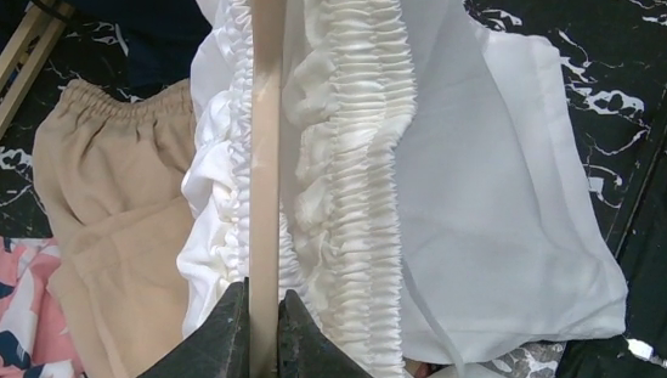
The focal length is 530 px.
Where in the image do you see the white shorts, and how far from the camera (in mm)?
(350, 118), 178 mm

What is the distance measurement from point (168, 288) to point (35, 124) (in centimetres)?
26.3

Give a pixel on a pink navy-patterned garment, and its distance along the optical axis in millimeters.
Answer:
(10, 312), 411 millimeters

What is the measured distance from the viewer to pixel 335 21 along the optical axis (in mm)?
179

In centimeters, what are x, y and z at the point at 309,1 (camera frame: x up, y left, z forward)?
(6.2, 0.9, 18.0)

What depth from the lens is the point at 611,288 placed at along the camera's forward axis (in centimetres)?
39.9

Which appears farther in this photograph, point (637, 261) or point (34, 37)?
point (34, 37)

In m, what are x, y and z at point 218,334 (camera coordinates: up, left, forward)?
(-0.029, 0.023, 0.099)

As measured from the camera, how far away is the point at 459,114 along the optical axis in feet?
1.174

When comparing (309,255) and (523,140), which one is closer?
(309,255)

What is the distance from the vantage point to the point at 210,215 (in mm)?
176

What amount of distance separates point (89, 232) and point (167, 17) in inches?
8.81

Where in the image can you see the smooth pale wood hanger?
(265, 118)

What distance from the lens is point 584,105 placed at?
1.552 feet

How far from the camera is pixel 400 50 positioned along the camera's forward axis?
0.175 meters

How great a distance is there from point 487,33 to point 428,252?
23.5 centimetres

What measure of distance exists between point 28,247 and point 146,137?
0.147 meters

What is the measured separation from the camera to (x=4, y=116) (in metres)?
0.507

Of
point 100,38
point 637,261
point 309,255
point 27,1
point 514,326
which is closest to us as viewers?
point 309,255

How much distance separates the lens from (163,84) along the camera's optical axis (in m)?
0.507
